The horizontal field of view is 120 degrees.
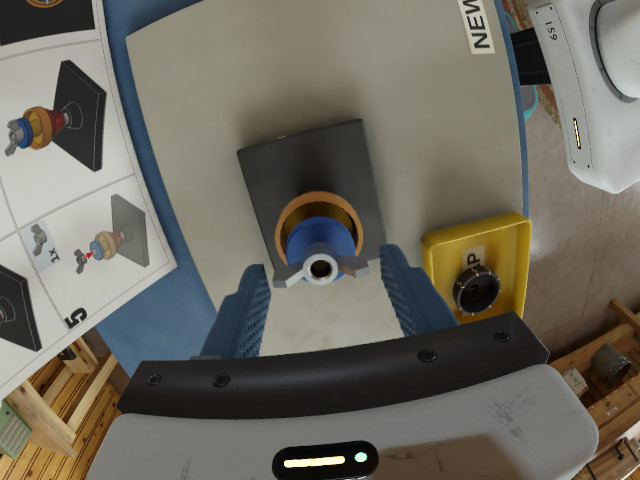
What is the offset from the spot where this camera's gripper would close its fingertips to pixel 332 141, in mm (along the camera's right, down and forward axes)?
(8, -97, 79)

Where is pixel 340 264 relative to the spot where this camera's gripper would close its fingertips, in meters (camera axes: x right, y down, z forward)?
(0.008, -0.004, -0.009)

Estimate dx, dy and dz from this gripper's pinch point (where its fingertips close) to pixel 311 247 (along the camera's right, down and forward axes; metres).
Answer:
(-0.006, -0.013, -0.002)

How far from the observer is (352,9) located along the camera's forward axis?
0.212 m

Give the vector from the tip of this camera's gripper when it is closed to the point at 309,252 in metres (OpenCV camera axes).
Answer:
(-0.007, -0.010, -0.005)

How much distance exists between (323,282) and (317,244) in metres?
0.020

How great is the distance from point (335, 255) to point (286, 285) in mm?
31

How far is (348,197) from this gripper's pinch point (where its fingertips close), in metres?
0.113

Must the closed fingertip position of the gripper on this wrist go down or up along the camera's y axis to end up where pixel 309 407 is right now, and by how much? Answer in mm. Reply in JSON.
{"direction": "down", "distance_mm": 19}

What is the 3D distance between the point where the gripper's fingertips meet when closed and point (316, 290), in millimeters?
157

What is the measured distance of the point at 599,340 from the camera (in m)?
1.314

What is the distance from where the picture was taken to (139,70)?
0.224 m

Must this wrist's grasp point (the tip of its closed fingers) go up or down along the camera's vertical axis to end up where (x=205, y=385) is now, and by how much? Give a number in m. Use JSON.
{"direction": "down", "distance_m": 0.020}

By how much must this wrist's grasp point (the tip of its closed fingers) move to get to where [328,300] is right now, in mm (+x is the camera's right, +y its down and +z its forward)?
(7, 48, 158)

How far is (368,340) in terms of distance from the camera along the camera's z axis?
1.131ft

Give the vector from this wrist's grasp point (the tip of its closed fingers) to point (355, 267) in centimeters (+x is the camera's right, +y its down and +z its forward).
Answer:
(1.5, -0.3, -1.5)

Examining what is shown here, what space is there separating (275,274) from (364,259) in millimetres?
46

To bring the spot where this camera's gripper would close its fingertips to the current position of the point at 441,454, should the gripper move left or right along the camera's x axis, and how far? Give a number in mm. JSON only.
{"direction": "right", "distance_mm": 19}

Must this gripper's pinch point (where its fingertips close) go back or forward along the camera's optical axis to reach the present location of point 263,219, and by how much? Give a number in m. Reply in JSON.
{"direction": "forward", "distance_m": 0.103}

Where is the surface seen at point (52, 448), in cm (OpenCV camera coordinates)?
(-116.4, 90.7, 73.9)
